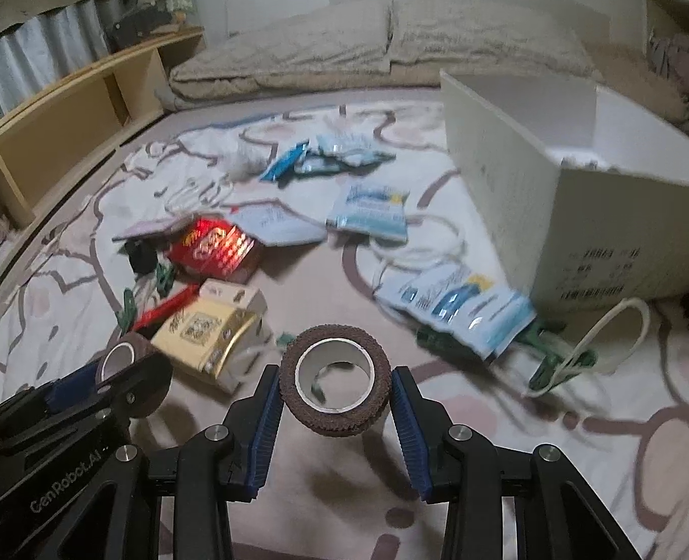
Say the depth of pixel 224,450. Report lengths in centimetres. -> 6.8 cm.
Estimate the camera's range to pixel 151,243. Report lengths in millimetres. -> 310 mm.
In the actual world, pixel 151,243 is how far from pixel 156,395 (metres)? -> 0.243 m.
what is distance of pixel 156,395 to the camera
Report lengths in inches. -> 5.1 in.
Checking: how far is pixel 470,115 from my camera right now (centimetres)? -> 24.2 cm.
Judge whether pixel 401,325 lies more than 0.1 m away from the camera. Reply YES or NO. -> YES.
